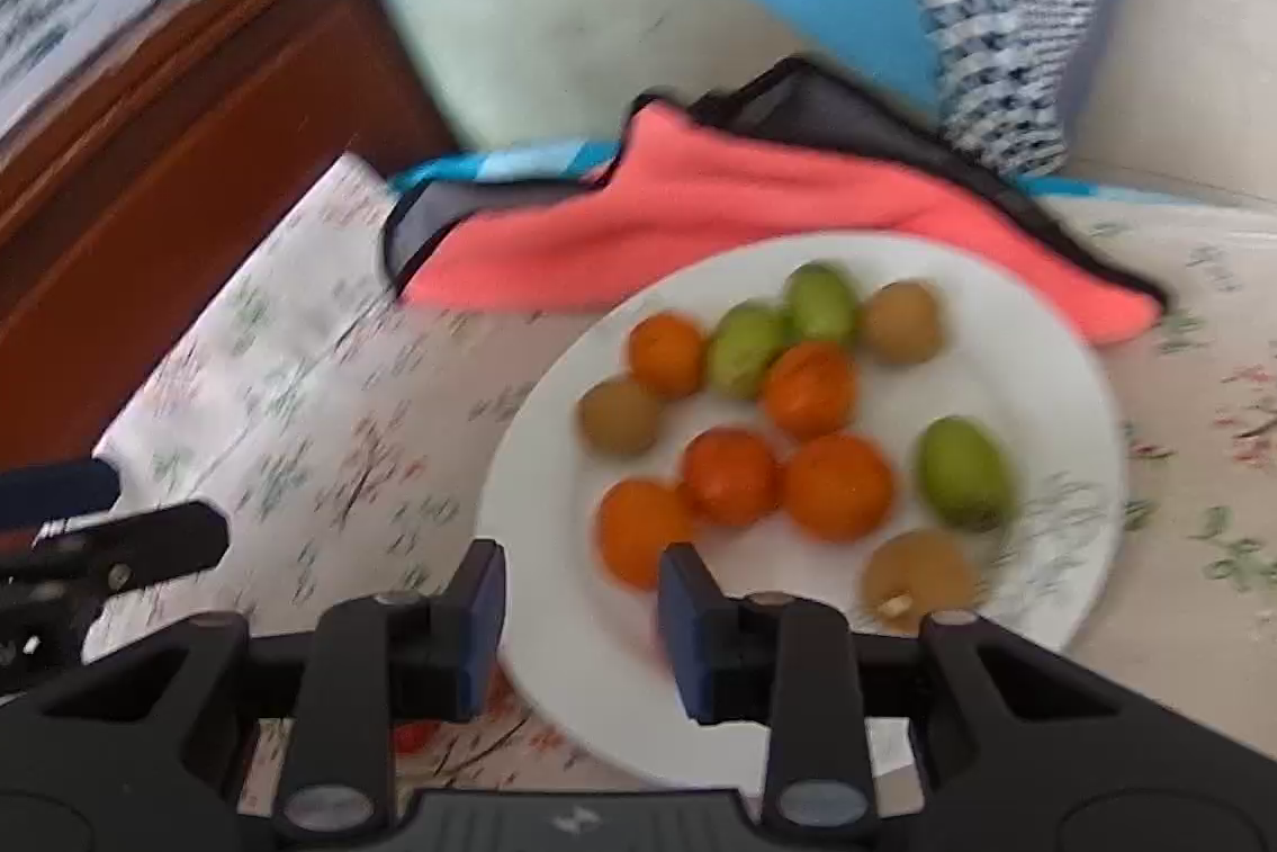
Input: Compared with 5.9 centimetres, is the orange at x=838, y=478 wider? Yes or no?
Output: no
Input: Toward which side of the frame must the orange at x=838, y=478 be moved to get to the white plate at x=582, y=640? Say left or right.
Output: left
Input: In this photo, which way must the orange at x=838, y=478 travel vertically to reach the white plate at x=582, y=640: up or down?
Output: down
